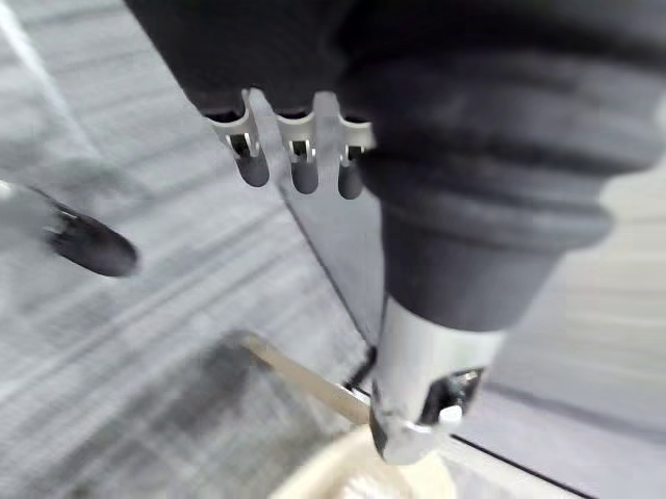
Input: Give the 3D distance separating the spot at (21, 154) and the spot at (325, 317).
Output: 58.9 centimeters
Input: In this image, which is closer: the spot at (18, 359) or the spot at (456, 42)?
Output: the spot at (456, 42)
Input: Given the spot at (495, 402) and the spot at (457, 345), return the one closer to the camera.
Output: the spot at (457, 345)
Input: Looking at this photo, what's the depth of the spot at (325, 317)?
Output: 74.6 centimeters
Input: Depth reading at the spot at (21, 154)?
Output: 44.1 centimeters
Input: What is the distance between the camera and the spot at (398, 110)?
Output: 6.5 centimeters
Input: I'd like to know the distance between the spot at (456, 42) and the spot at (398, 110).
Output: 1.5 centimeters
